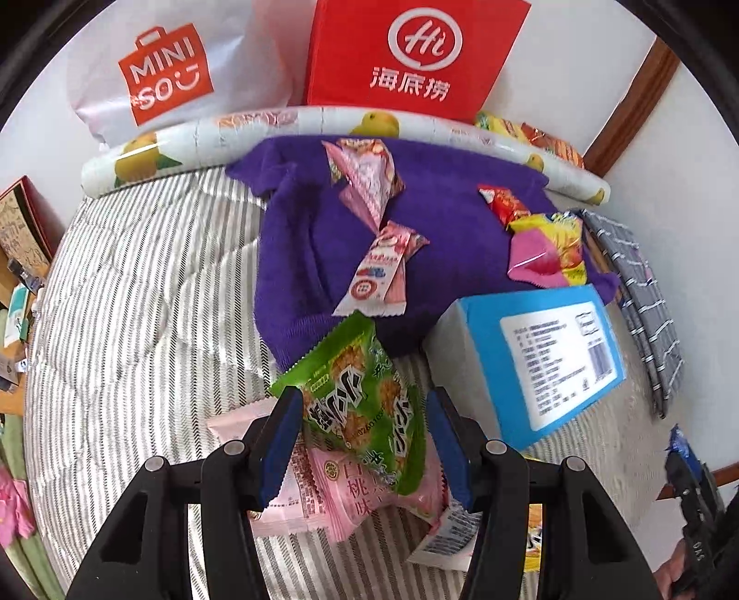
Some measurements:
Taking depth into account, the yellow-pink packet at pixel [549, 249] and the long pink bar at pixel [379, 276] are 17.3 cm apart.
Taking depth into account, the green snack packet at pixel [360, 393] and the purple cloth at pixel [439, 230] are 18.2 cm apart.
Taking depth into account, the blue box at pixel [549, 350] and the printed roll at pixel [323, 124] are 26.8 cm apart.
Taking depth into account, point [433, 90] and the pink packet at pixel [350, 494] are 39.3 cm apart.
